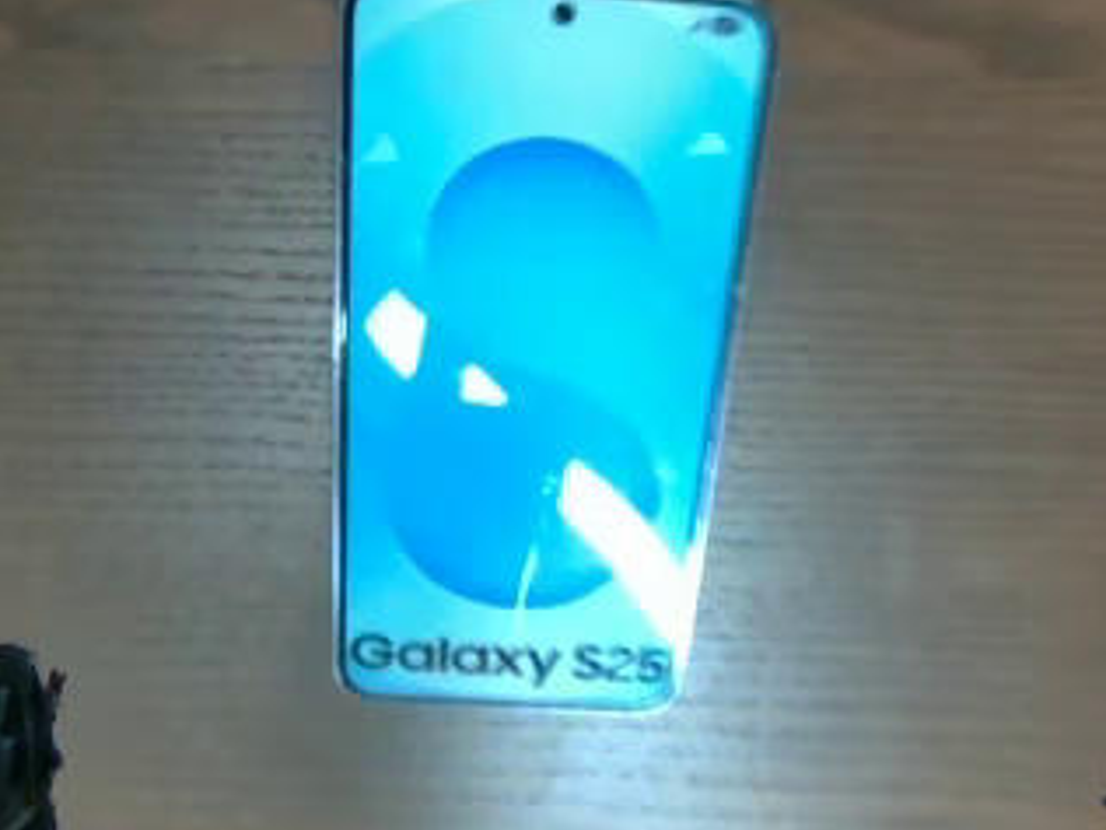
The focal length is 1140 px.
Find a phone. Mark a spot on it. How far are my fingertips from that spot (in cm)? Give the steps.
Where the fingertips would meet: pixel (581, 719), depth ≈ 9.5 cm
Phone: pixel (558, 92), depth ≈ 18.4 cm
Ahead = object depth - fingertip depth = 18.4 - 9.5 = 8.9 cm
Right of the fingertips ≈ -0.5 cm
Down from the fingertips ≈ -7.0 cm
Total distance = √(ahead² + right² + down²) = √(8.9² + (-0.5)² + (-7.0)²) = 11.3 cm
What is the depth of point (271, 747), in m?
0.25
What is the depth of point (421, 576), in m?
0.22
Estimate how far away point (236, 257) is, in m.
0.20
